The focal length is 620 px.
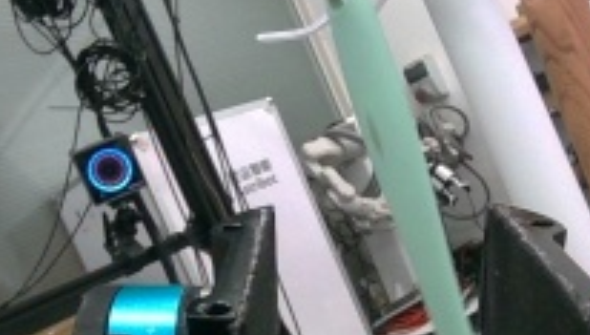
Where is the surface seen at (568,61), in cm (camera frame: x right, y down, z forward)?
(8.4, -3.2, 19.3)

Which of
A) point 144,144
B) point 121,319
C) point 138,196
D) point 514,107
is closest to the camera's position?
point 121,319

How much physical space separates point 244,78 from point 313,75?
1.591ft

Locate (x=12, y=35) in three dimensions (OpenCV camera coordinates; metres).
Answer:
(-1.262, -0.582, 2.914)

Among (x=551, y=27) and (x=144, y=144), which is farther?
(x=144, y=144)

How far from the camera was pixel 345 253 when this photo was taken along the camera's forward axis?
311.2 cm

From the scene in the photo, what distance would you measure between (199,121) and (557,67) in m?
1.691

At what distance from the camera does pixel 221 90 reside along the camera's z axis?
334.3 centimetres

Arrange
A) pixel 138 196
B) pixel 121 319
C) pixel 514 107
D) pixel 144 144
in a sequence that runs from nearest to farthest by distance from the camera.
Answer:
1. pixel 121 319
2. pixel 514 107
3. pixel 138 196
4. pixel 144 144

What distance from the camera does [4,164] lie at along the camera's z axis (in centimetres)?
274.7

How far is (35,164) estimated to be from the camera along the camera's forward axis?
2.823 m

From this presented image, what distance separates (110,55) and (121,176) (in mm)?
299

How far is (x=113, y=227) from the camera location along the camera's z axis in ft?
4.720

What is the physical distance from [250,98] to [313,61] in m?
0.556

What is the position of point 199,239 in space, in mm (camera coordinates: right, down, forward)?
(-242, 184, 1586)

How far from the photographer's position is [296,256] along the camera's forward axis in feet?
8.416

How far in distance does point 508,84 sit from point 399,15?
342.5cm

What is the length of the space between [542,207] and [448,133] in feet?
10.681

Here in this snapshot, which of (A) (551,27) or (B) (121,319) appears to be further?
(A) (551,27)

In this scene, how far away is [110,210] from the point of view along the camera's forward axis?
56.45 inches

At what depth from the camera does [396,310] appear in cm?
302.2

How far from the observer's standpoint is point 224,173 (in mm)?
1686
